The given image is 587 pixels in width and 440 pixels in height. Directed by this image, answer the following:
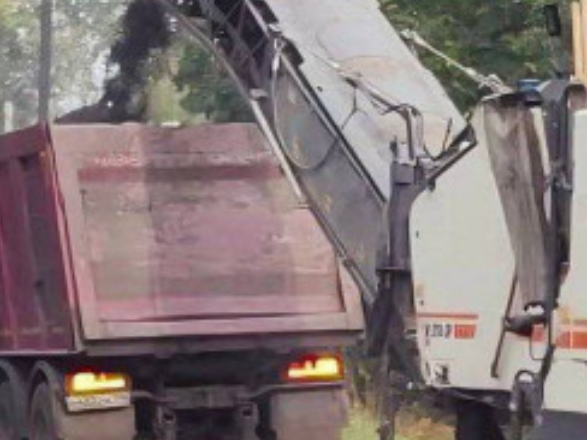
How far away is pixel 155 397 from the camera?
718 inches

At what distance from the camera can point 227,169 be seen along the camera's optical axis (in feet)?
60.7

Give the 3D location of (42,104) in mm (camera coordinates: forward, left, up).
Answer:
(35053, 3669, 1685)

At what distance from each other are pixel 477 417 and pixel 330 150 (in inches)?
95.6

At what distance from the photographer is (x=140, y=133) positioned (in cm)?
1838

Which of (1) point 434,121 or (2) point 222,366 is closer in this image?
(1) point 434,121

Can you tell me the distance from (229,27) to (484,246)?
446 centimetres

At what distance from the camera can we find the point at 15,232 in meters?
19.0

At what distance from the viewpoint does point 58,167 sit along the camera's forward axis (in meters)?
18.1

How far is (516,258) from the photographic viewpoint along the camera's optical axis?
11617 mm

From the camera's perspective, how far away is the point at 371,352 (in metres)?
14.1

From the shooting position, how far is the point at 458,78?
86.3 feet

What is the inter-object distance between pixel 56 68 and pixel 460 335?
6666 centimetres

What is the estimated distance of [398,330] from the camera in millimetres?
13715

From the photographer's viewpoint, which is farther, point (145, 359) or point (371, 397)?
point (371, 397)

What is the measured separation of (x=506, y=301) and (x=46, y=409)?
23.6 feet

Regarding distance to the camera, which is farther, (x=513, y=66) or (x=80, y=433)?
(x=513, y=66)

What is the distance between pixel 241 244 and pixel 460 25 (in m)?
9.87

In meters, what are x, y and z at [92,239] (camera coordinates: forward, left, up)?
(18.02, 1.51, -0.14)

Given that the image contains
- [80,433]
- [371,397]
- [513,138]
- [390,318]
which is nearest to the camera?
[513,138]

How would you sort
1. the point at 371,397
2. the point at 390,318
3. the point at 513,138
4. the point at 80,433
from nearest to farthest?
the point at 513,138, the point at 390,318, the point at 80,433, the point at 371,397

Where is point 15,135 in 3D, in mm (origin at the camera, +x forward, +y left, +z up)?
(18729, 2167, 656)

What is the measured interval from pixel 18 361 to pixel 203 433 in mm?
1851
